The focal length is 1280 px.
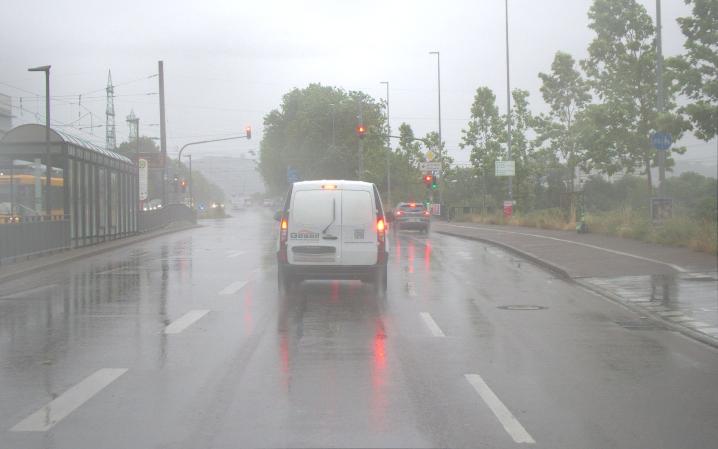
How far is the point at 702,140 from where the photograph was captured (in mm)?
36808

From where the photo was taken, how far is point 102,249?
3432 cm

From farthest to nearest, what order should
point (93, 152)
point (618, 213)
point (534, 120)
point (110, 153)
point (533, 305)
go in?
point (534, 120) > point (618, 213) > point (110, 153) > point (93, 152) > point (533, 305)

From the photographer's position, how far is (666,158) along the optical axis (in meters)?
43.7

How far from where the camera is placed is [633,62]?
43.4 m

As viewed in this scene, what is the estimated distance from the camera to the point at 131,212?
146ft

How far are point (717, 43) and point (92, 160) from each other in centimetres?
1718

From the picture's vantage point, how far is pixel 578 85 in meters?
56.6

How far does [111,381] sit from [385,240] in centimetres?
908

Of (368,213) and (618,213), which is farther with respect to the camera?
(618,213)

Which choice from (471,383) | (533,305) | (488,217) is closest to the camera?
(471,383)

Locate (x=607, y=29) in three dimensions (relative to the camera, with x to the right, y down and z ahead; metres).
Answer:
(8.46, -6.36, 43.15)

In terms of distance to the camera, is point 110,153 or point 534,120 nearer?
point 110,153

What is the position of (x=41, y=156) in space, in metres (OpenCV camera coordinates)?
(-8.58, -1.72, 34.87)

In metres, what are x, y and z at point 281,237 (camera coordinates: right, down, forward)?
(-1.13, 0.26, 19.20)

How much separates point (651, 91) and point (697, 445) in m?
36.9

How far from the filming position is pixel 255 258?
19.2 meters

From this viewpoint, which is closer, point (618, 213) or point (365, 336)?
point (365, 336)

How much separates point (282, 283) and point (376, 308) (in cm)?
157

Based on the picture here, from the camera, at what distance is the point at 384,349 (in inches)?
760

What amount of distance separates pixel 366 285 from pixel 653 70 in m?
25.5

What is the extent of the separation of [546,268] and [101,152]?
15071 millimetres

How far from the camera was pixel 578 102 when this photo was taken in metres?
56.4
